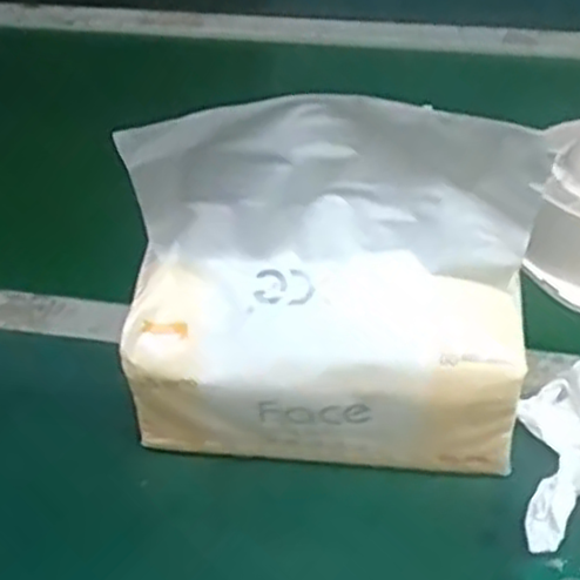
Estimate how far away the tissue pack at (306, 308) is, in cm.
33.7
